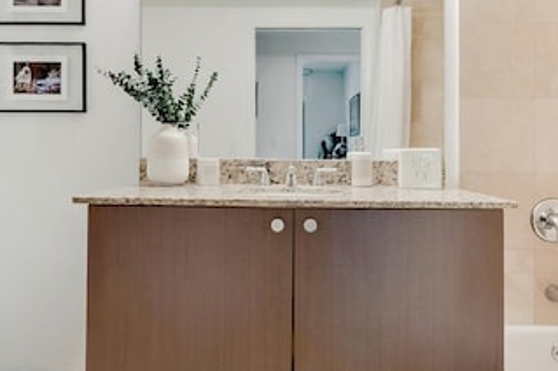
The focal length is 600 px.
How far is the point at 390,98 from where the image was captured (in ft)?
8.02

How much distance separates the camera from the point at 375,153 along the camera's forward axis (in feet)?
8.00

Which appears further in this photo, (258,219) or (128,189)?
(128,189)

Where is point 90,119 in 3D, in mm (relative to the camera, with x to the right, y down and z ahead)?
(-794, -277, 2468)

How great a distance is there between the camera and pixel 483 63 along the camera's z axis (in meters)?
2.38

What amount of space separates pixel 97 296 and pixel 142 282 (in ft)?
0.47

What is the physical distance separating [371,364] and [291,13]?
1397 millimetres

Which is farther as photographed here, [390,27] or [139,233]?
[390,27]

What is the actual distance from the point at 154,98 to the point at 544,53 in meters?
1.55

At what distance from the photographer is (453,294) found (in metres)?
1.79

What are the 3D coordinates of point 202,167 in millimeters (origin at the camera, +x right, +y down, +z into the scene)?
(-311, -76, 2385)

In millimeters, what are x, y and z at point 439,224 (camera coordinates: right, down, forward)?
(473, 114, 1788)

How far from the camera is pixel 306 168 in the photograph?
8.04ft

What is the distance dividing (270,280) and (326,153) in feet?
2.66

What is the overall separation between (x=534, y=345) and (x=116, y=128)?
72.7 inches

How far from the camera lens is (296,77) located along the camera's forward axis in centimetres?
242

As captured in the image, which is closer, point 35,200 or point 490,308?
point 490,308

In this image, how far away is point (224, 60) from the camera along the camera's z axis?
2431 mm

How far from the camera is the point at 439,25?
246 cm

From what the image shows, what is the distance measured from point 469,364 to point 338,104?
3.63 ft

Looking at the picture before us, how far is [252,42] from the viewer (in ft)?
7.95
